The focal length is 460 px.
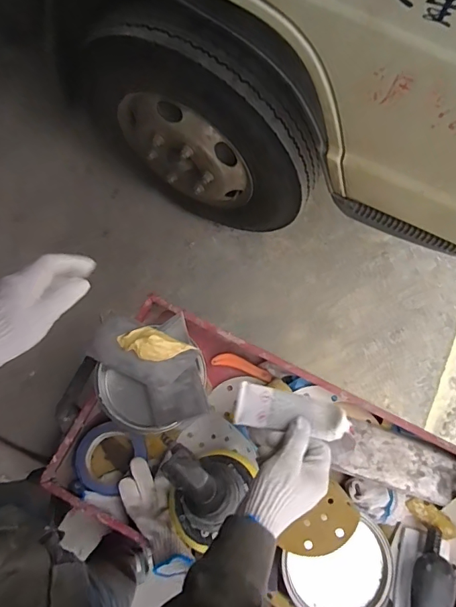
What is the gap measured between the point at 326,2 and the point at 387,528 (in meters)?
0.804

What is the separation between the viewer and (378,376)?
146.5 cm

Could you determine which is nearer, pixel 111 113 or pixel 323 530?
pixel 323 530

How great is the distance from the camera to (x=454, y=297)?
1553mm

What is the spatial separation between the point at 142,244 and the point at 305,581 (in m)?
1.248

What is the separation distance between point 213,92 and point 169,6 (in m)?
0.187

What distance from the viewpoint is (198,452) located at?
73.9 cm

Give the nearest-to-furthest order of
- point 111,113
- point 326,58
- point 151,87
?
1. point 326,58
2. point 151,87
3. point 111,113

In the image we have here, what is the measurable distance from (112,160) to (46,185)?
26.9cm

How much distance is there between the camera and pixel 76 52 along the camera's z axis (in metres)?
1.453

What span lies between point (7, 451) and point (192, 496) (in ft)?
3.299

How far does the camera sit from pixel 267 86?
1033mm

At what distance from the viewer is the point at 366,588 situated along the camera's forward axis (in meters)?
0.636

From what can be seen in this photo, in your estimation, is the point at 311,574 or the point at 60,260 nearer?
the point at 60,260

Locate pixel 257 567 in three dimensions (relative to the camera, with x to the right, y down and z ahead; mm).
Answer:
(28, 257, 444)

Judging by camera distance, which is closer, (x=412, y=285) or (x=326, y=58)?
(x=326, y=58)

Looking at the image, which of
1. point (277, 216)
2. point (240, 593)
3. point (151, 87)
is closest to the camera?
point (240, 593)

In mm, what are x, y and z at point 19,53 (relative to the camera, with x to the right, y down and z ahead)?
(-715, -857, 1561)

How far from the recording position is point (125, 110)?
4.228 ft

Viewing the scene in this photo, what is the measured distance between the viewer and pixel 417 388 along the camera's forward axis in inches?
57.61

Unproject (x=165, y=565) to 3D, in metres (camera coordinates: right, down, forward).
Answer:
(-0.087, 0.364, 0.632)

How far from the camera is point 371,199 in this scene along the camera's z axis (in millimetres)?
1037

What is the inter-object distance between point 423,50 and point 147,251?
45.11 inches
